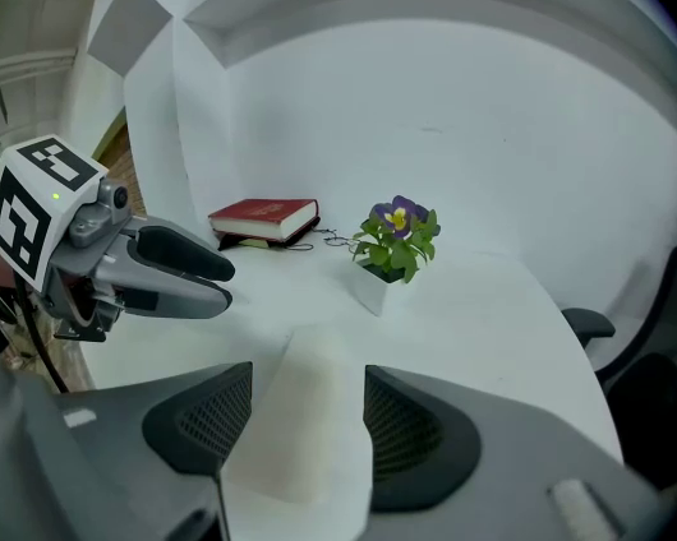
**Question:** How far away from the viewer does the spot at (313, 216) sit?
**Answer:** The depth is 0.505 meters.

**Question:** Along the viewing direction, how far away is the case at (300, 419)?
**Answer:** It's about 0.147 meters away.

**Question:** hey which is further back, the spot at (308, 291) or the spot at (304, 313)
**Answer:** The farther one is the spot at (308, 291).

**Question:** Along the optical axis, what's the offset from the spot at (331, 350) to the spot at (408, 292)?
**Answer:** 0.038 meters more distance.

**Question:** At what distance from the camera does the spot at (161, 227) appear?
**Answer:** Its depth is about 0.128 meters.

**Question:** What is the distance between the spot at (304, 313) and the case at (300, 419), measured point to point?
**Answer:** The distance is about 0.149 meters.

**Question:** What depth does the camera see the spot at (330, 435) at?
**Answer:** It's about 0.137 meters away.

